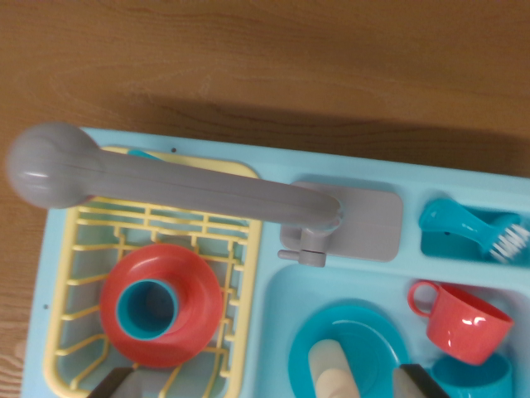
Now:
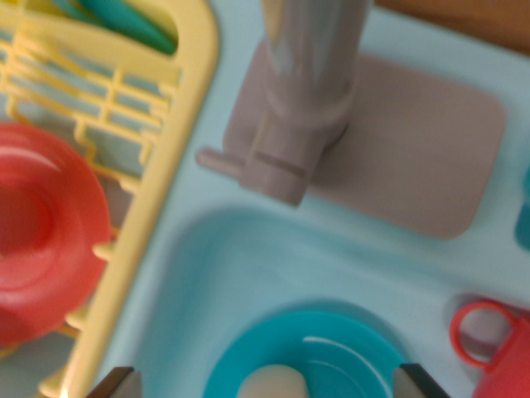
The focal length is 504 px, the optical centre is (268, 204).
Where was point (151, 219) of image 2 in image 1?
[253, 281]
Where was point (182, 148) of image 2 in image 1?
[259, 244]
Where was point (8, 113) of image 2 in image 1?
[153, 239]
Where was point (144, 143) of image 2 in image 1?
[229, 240]
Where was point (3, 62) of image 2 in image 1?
[145, 214]
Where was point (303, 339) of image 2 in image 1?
[333, 323]
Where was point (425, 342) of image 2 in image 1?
[398, 310]
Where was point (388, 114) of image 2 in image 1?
[351, 212]
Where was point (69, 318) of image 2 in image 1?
[225, 336]
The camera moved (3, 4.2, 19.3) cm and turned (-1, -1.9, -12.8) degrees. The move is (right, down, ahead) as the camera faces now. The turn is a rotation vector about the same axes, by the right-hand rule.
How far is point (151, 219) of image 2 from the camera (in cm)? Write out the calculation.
In image 1: (253, 281)
Lens distortion: small
With the camera's turn undone = (253, 281) rotated by (1, 1.9, 12.8) degrees = (254, 269)
Shift in x = 254 - 151 = 103 px
Pixels from centre = 254 - 268 = -14 px
Depth = (focal length * move right - pixels from centre * move ahead) / shift = (504 * 3 - (-14) * 19.3) / 103 = (1512 - (-270.2)) / 103 = 1782.2 / 103 = 17.3 cm
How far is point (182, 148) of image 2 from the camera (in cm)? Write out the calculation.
In image 1: (259, 244)
Lens distortion: small
With the camera's turn undone = (259, 244) rotated by (1, 1.9, 12.8) degrees = (268, 234)
Shift in x = 268 - 182 = 86 px
Pixels from centre = 268 - 268 = 0 px
Depth = (focal length * move right - pixels from centre * move ahead) / shift = (504 * 3 - 0 * 19.3) / 86 = (1512 - 0) / 86 = 1512 / 86 = 17.6 cm
